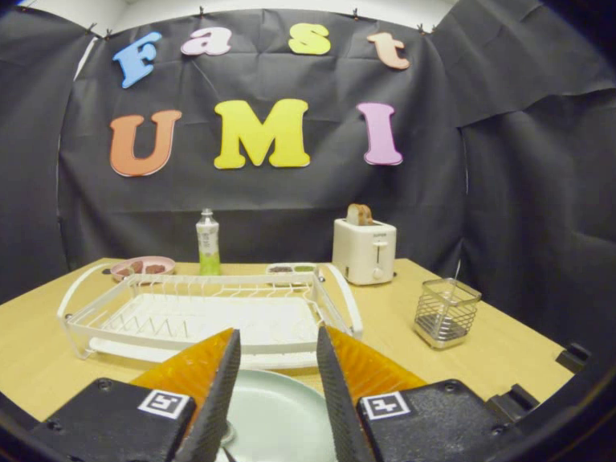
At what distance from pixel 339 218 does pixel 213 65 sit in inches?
35.60

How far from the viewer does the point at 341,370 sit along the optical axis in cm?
9.4

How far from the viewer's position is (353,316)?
0.300 m

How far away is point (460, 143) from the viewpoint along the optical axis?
97.4cm

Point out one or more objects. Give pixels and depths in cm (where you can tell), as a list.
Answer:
- white dish rack (214,316): 44.0 cm
- small tray (291,267)
- green bottle (207,243): 64.8 cm
- wire basket (446,312)
- pale green plate (279,428)
- pink bowl (146,262): 70.6 cm

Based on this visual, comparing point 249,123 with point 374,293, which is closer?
point 374,293

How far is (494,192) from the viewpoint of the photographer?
0.819m

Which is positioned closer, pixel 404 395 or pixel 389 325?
pixel 404 395

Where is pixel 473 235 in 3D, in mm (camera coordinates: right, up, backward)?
(735, -26, -972)

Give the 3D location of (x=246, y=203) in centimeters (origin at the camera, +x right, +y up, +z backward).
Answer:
(-22.0, 11.2, -90.5)

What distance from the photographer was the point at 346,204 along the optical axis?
96.2 cm

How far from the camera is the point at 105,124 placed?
0.740 meters

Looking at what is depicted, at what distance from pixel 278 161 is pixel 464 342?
0.852m

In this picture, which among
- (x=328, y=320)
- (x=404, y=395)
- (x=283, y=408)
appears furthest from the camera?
(x=328, y=320)

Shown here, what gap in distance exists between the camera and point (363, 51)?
0.901 m

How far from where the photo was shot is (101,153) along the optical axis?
2.467 ft

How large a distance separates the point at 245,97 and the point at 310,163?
400 millimetres

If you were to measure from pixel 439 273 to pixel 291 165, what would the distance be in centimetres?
84.3
